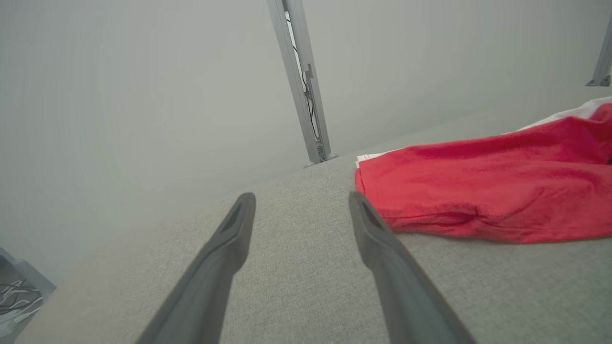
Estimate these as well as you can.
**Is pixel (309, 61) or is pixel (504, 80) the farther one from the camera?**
pixel (504, 80)

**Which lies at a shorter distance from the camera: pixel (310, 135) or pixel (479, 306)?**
pixel (479, 306)

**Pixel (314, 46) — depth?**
approx. 59.1 cm

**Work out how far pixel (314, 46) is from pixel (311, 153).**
approx. 29.1 cm

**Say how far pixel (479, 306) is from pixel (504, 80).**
approx. 85.9 cm

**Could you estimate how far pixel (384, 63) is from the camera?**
approx. 63.6 cm

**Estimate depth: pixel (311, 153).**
approx. 72.8 cm

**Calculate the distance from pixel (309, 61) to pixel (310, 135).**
approx. 20.1 cm

